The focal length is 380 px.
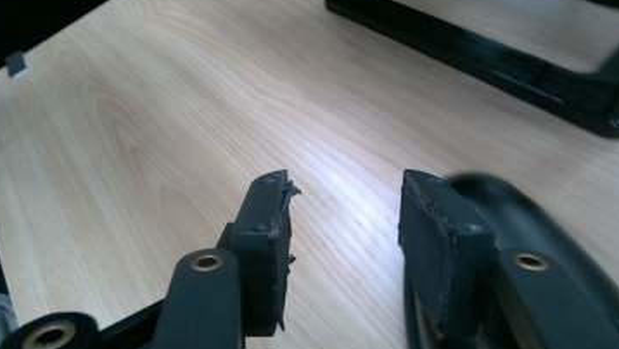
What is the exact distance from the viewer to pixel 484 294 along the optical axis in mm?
73

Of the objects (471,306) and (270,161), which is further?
(270,161)

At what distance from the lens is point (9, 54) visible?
493 millimetres

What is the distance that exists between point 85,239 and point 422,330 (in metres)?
0.242

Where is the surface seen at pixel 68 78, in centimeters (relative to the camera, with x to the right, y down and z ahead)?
(-25.5, -10.2, 40.1)

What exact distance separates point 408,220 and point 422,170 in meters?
0.155

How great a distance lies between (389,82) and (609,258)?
17.8 cm

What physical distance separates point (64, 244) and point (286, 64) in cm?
22.4

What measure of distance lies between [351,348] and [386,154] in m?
0.124

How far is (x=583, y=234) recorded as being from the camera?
19.6 centimetres

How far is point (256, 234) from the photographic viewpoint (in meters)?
0.073

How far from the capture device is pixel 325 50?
327 mm

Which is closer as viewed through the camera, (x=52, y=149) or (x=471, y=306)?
(x=471, y=306)

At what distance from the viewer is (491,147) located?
0.777 ft

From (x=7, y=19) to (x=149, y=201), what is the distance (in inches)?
15.91

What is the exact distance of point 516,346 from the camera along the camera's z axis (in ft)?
0.207

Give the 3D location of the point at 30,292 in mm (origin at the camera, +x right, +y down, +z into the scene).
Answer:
(-195, 83, 262)

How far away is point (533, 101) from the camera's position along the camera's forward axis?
0.803ft

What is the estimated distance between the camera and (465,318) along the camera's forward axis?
0.250 ft

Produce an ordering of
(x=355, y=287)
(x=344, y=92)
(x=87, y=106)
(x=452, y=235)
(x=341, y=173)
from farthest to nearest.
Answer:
(x=87, y=106) → (x=344, y=92) → (x=341, y=173) → (x=355, y=287) → (x=452, y=235)

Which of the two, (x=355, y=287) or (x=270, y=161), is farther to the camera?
(x=270, y=161)

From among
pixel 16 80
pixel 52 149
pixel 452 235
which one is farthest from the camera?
pixel 16 80

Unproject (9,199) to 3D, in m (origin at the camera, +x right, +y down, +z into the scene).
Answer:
(-0.254, 0.021, 0.320)
